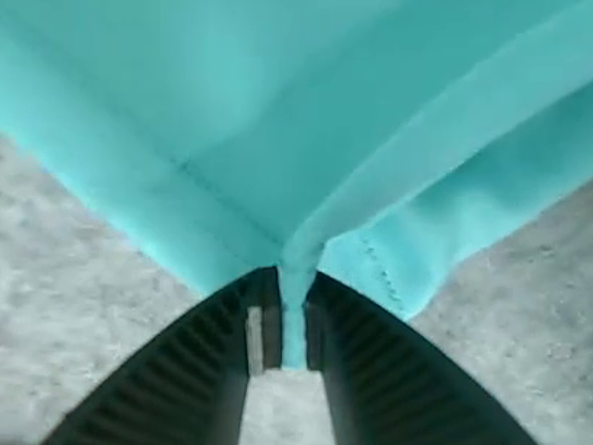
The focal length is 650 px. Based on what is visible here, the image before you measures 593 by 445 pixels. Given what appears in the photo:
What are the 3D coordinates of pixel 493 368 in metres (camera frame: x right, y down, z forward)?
(0.058, 0.043, 0.193)

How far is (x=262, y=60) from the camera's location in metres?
0.120

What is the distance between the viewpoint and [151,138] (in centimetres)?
12.5

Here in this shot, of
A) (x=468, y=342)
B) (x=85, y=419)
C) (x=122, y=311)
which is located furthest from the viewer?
(x=468, y=342)

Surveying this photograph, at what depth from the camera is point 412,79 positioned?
0.119 metres

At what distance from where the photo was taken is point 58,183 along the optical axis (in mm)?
142

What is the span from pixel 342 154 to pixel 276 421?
0.098m

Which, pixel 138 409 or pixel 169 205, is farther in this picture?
pixel 169 205

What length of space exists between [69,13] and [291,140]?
4.5cm

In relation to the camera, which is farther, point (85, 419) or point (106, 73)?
point (106, 73)

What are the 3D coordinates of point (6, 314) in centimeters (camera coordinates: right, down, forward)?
(-6.7, 2.1, 15.9)

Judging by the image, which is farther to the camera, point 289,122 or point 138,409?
point 289,122

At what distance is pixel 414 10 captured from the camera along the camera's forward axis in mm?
116

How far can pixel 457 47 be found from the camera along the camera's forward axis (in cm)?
11.7

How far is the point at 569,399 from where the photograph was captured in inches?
8.09

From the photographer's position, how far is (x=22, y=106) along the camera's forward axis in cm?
12.1

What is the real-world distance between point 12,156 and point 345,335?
0.078 metres

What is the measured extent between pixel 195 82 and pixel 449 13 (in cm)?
4.8

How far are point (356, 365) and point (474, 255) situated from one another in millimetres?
75

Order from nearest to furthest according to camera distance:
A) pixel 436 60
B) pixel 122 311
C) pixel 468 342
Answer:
pixel 436 60 < pixel 122 311 < pixel 468 342

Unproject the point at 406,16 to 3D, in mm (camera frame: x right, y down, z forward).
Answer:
(20, -37, 117)

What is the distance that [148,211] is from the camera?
130 millimetres

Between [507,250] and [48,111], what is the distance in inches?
4.50
